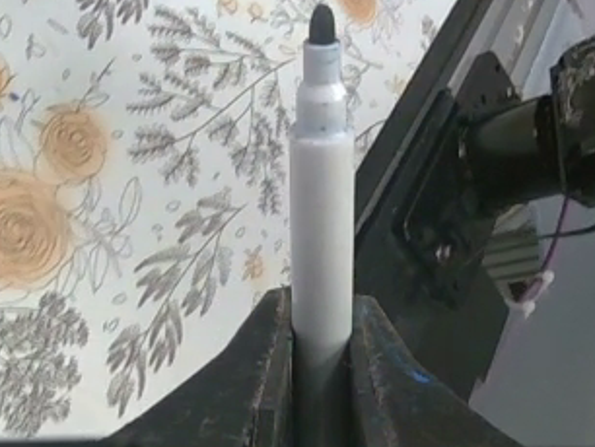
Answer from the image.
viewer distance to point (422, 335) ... 42 cm
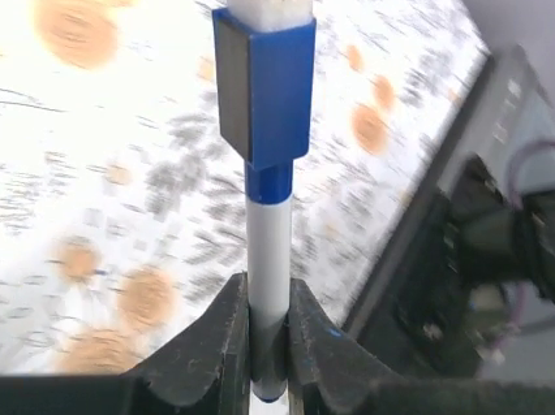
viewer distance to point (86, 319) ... 23 cm
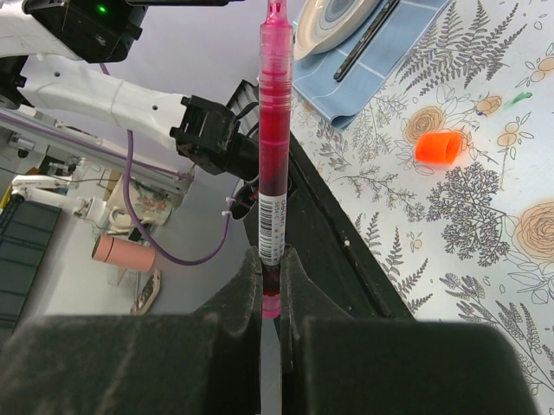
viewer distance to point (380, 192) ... 33 cm
